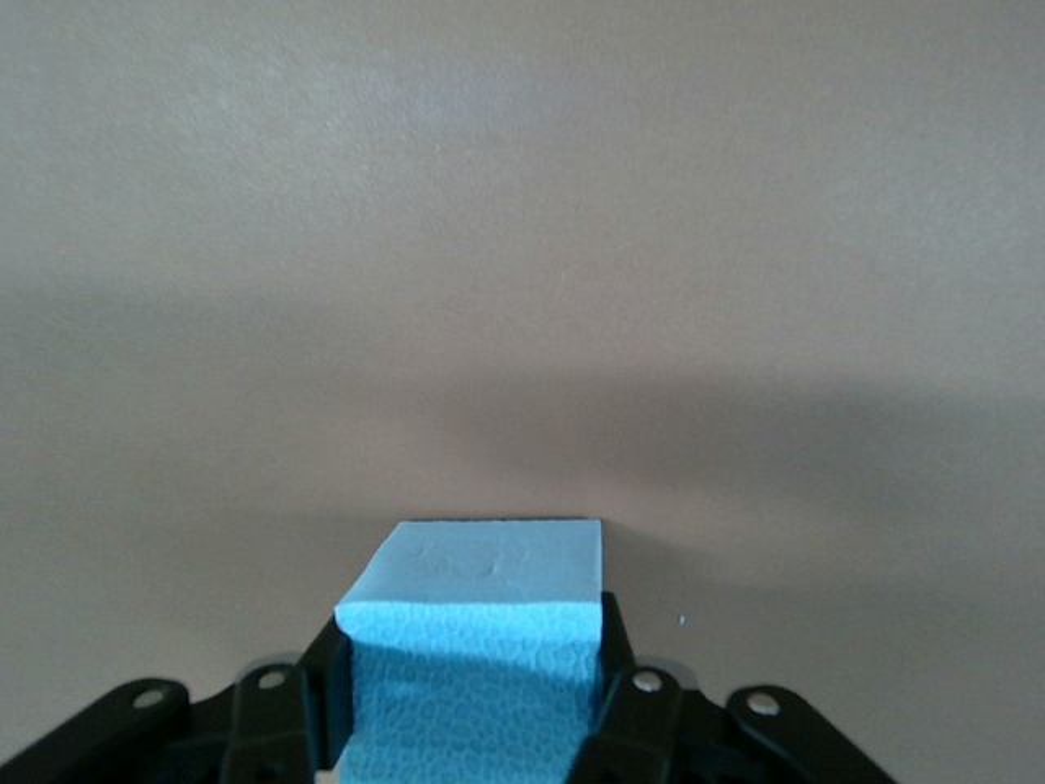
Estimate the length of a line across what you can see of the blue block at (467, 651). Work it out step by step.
Real size ~ 4.9 cm
Endpoints: (355, 651), (596, 651)
Size in the image = 596 - 355 = 241 px
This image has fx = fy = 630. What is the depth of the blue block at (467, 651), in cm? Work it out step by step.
Depth = focal length * real size / size in the image = 630 * 4.9 / 241 = 12.8 cm
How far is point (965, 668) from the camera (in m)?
0.18
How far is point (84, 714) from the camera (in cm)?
10.6
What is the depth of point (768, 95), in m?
0.16
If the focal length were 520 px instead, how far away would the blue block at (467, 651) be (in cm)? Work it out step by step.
Depth = focal length * real size / size in the image = 520 * 4.9 / 241 = 10.6 cm
